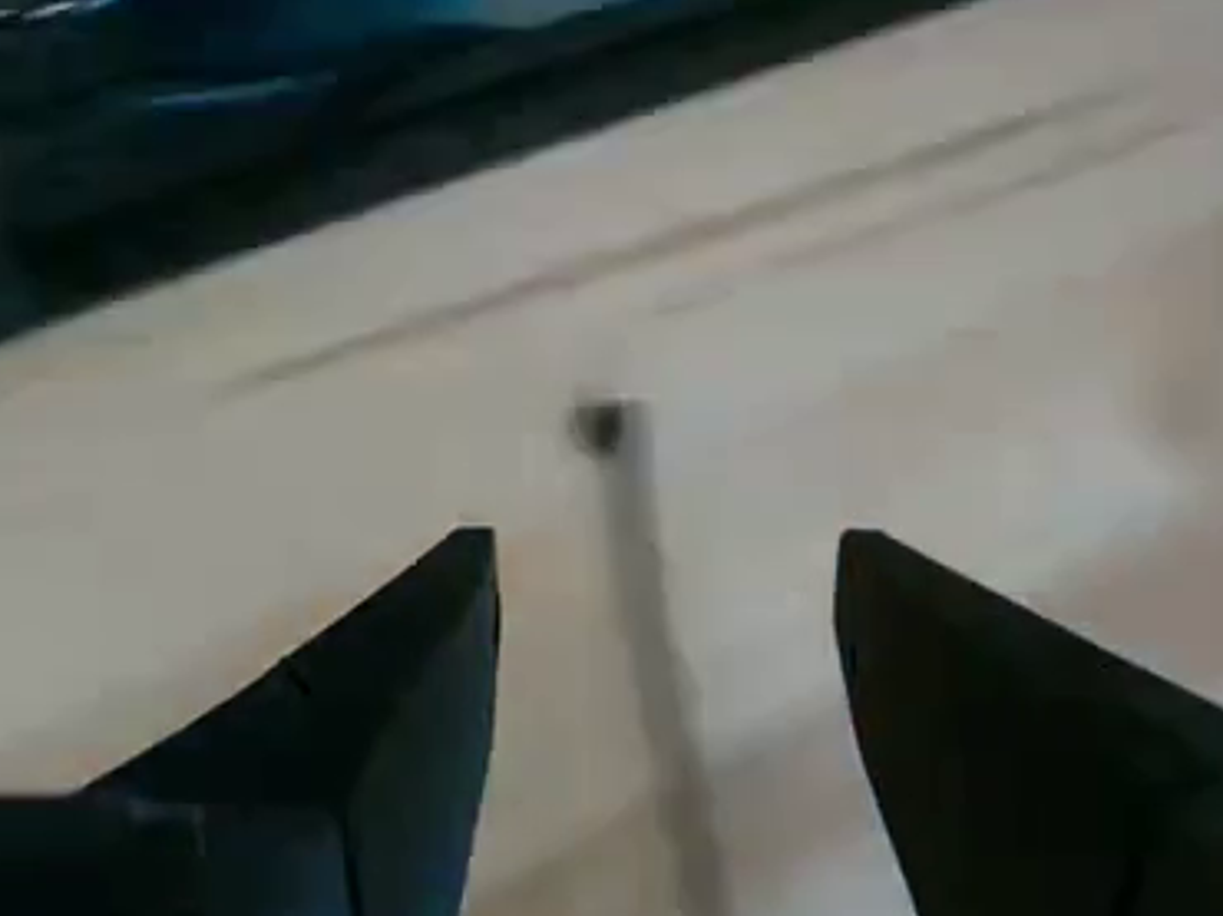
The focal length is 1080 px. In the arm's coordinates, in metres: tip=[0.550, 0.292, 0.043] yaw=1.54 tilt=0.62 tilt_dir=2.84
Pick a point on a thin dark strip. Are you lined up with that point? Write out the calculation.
Thin dark strip: at (646, 639)
Where the gripper would land if lowered straight down: (595, 600)
Gap right in the image ≈ 0.008 m
Gap up in the image ≈ -0.006 m
Image right, in the arm's axes = (cos(yaw), sin(yaw)) = (cos(1.54), sin(1.54)) = (0.031, 1.000)
Image up, in the arm's axes = (-sin(yaw), cos(yaw)) = (-1.000, 0.031)
Move = gap right × image right + gap up × image up = 0.008 × (0.031, 1.000) + (-0.006) × (-1.000, 0.031) = (0.006, 0.008) m
Target = tip + move = (0.550, 0.292) + (0.006, 0.008) = (0.556, 0.300) m
Distance to move = √(0.006² + 0.008²) = 0.010 m
Lined up (within 0.02 m)? 0.010 < 0.02, so yes
